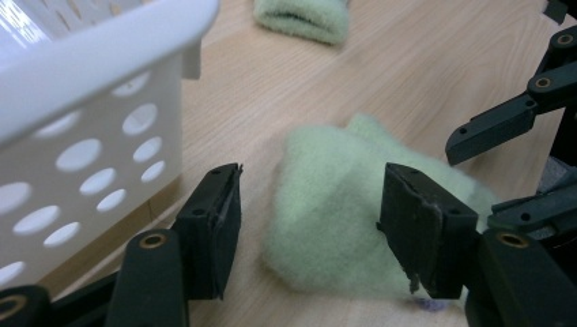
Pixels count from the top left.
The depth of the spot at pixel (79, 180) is 2.8 in.
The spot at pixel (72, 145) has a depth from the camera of 2.4 in.
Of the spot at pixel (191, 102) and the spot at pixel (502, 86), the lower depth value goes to the spot at pixel (191, 102).
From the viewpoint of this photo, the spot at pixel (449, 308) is 5.0 in away.
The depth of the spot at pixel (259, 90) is 6.2 in.
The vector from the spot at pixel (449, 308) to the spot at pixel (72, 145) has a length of 5.8 in.
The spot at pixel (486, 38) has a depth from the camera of 9.7 in.
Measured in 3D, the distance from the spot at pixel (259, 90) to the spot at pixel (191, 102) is 1.4 in.
